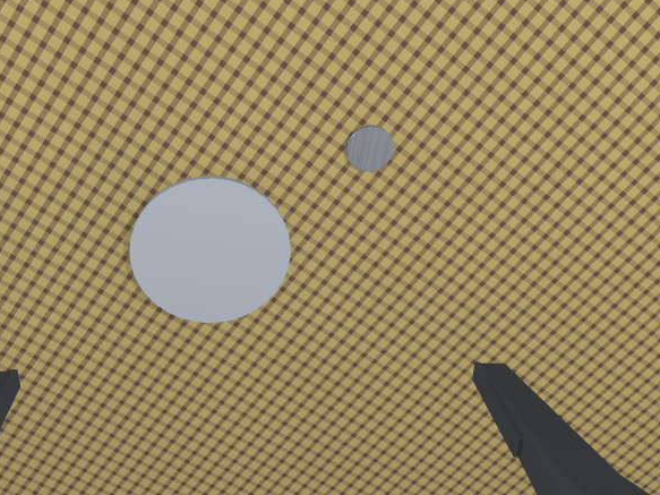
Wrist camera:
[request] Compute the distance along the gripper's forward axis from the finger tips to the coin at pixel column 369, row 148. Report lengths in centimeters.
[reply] 22.3 centimeters
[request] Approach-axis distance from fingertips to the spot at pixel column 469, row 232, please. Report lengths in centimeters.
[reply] 22.9 centimeters
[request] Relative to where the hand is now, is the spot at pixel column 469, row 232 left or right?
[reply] right
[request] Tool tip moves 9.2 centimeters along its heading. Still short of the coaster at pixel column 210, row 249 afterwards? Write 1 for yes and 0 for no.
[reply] 1
